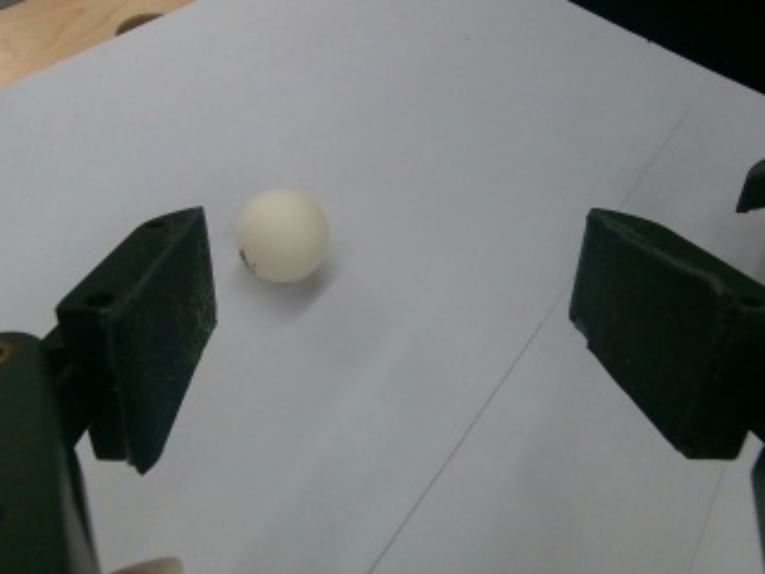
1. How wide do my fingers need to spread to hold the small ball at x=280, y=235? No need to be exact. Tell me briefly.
4 centimetres
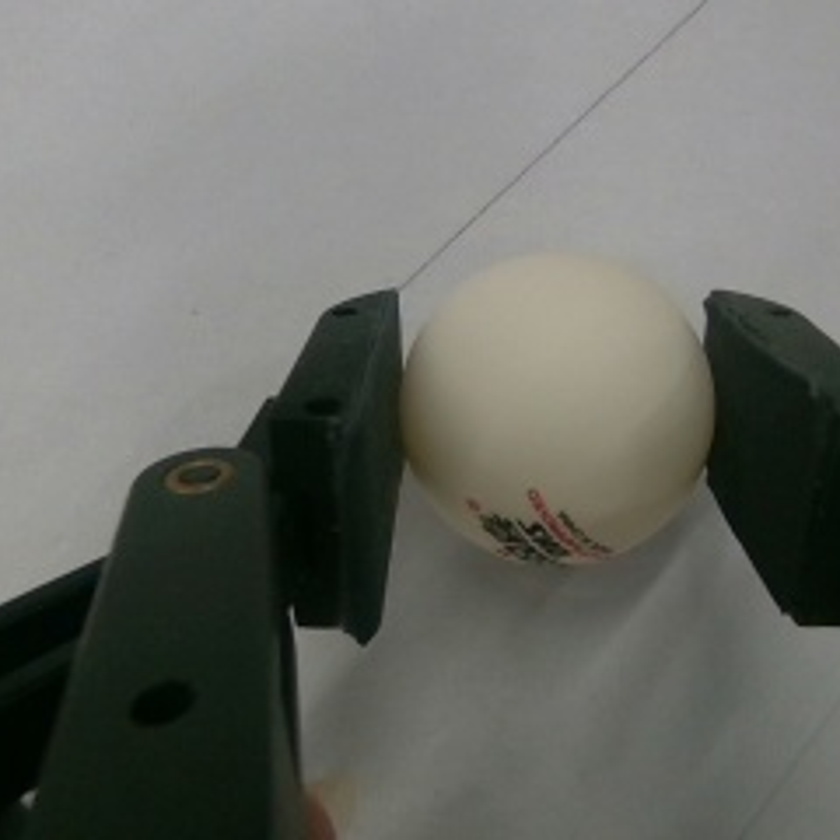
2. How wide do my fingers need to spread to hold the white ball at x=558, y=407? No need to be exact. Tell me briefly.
4 centimetres
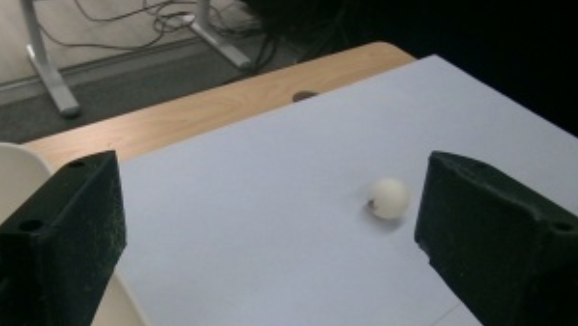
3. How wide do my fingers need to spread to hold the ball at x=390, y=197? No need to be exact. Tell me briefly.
4 centimetres
